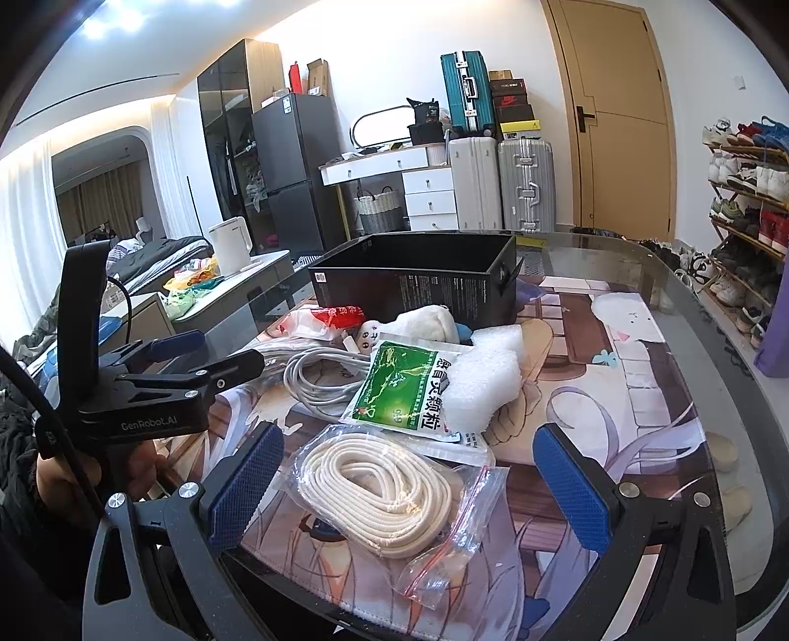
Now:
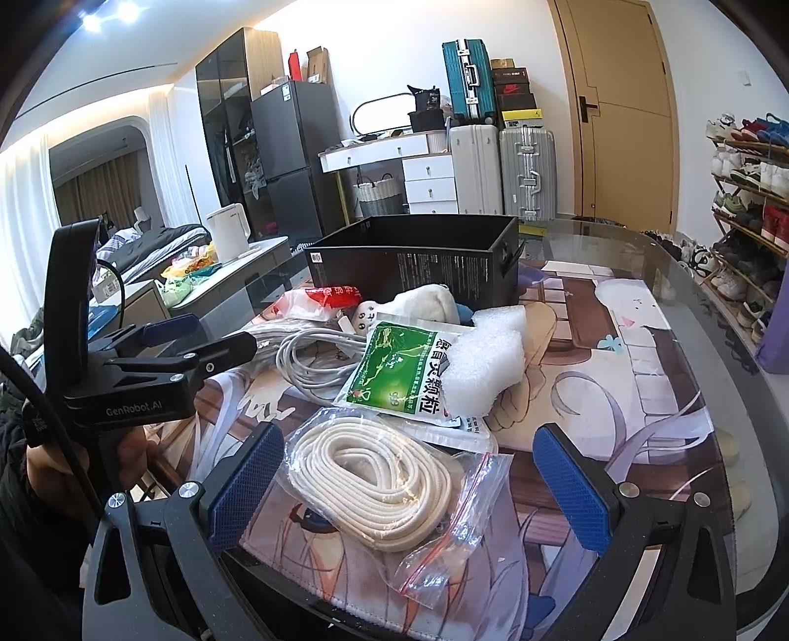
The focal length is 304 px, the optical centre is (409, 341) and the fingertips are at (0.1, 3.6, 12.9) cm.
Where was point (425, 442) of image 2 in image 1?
[426, 456]
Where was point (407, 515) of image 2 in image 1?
[410, 524]
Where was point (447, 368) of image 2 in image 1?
[447, 387]
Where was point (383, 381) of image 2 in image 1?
[387, 399]
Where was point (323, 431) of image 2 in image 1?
[330, 446]
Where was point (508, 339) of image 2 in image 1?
[505, 359]
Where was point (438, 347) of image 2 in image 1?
[439, 366]
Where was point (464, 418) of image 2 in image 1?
[463, 433]
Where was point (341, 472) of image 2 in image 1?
[349, 485]
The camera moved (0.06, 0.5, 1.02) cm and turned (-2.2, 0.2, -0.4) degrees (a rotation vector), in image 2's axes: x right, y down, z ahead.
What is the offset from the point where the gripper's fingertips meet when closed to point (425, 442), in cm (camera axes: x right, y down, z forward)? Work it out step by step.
In image 1: (426, 456)
Lens distortion: small
Corrected for the turn = (426, 456) rotated by (2.2, -0.2, 0.4) degrees = (424, 443)
Parallax in x = 424 - 425 = -1 px, too small to triangulate
Estimated depth ≈ 14.5 cm
Right of the camera ≈ 0.8 cm
Down from the camera ≈ 5.0 cm
From the fingertips = (right, down, depth) - fingertips = (0.8, 5.0, 14.5) - (0.1, 3.6, 12.9) = (0.7, 1.4, 1.6) cm
If I closed now, would that point be between the fingertips? maybe
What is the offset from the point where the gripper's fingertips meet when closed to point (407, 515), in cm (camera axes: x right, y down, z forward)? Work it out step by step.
In image 1: (410, 524)
Lens distortion: too large to triangulate
Estimated depth ≈ 11.6 cm
Right of the camera ≈ -0.1 cm
Down from the camera ≈ 7.5 cm
From the fingertips = (right, down, depth) - fingertips = (-0.1, 7.5, 11.6) - (0.1, 3.6, 12.9) = (-0.2, 3.9, -1.3) cm
If I closed now, would that point be between the fingertips? no
